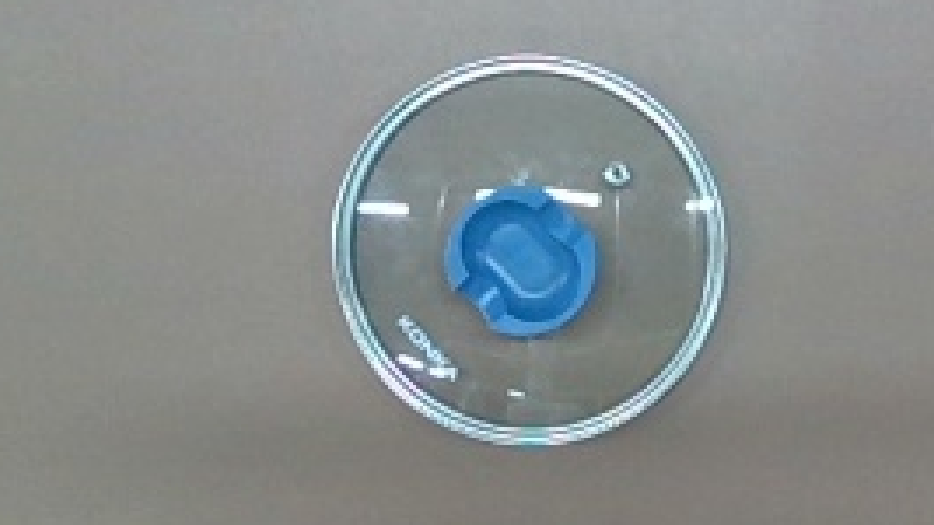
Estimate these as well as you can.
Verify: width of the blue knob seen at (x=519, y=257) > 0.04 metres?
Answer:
yep
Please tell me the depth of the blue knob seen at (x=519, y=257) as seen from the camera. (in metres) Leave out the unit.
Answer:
0.550
